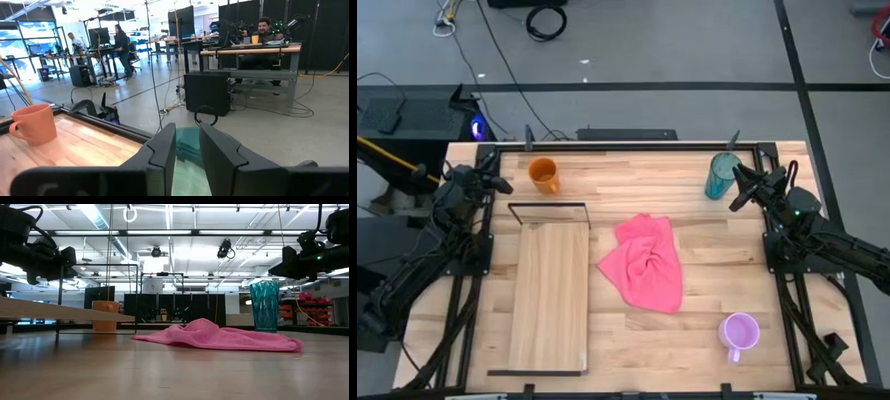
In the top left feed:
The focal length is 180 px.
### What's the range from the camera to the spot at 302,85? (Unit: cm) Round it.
The spot at 302,85 sits about 336 centimetres away.

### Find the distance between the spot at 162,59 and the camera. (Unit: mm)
That's 5606 millimetres.

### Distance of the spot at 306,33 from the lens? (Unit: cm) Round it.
The camera is 288 centimetres from the spot at 306,33.

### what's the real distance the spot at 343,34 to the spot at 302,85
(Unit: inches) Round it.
About 40 inches, straight-line.

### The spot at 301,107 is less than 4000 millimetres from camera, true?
Yes

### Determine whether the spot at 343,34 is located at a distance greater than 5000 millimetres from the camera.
No

